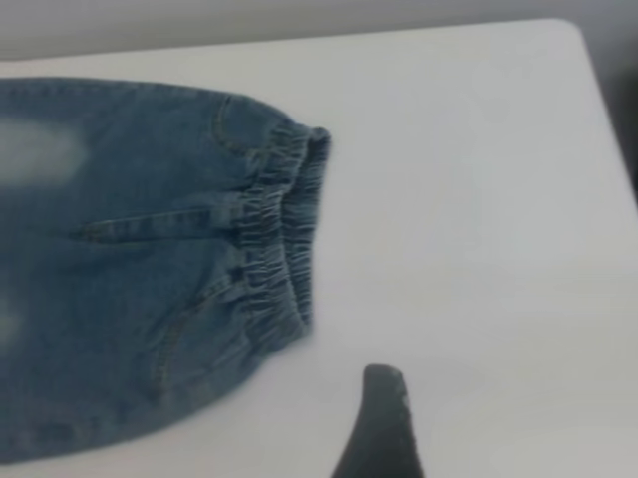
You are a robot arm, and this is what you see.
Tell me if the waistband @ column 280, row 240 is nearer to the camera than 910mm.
yes

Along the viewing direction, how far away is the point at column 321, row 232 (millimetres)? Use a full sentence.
Relative to the camera, the point at column 321, row 232 sits at a depth of 537mm.

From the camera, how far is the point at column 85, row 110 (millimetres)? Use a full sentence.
The point at column 85, row 110 lies at roughly 659mm from the camera.

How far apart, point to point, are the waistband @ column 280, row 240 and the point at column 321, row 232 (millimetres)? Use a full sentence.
Measured point to point, the waistband @ column 280, row 240 and the point at column 321, row 232 are 41mm apart.

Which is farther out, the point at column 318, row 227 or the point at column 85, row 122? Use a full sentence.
Comparing how far the point at column 318, row 227 and the point at column 85, row 122 are from the camera, the farther is the point at column 85, row 122.

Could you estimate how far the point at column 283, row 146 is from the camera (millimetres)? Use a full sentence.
From where the picture was taken, the point at column 283, row 146 is about 577mm away.

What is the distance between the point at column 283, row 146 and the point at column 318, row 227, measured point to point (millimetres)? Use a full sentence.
A string stretched from the point at column 283, row 146 to the point at column 318, row 227 would measure 92mm.

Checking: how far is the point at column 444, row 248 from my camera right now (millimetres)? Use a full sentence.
Seen from the camera, the point at column 444, row 248 lies at a depth of 512mm.

